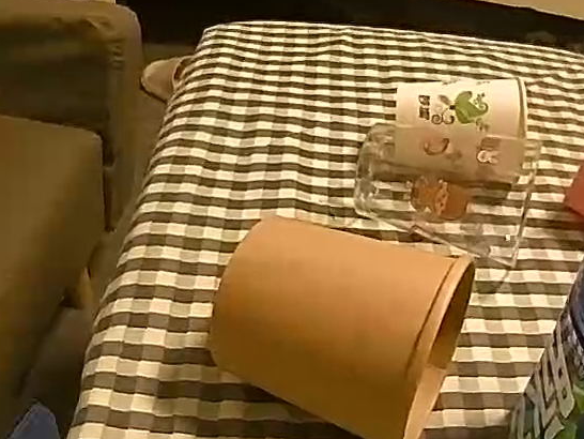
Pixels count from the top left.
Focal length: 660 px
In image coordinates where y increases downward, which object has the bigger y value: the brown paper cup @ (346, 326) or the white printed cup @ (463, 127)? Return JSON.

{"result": "the brown paper cup"}

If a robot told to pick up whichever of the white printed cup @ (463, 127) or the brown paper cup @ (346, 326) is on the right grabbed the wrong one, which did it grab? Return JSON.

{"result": "the brown paper cup"}

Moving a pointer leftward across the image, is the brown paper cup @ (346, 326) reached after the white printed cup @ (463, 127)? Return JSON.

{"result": "yes"}

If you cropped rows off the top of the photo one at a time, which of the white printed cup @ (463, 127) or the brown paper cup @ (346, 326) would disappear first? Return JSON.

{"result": "the white printed cup"}

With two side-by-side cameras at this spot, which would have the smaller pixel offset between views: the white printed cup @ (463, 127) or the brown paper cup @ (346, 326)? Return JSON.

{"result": "the white printed cup"}

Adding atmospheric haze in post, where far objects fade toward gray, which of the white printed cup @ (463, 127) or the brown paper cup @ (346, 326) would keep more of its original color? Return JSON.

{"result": "the brown paper cup"}

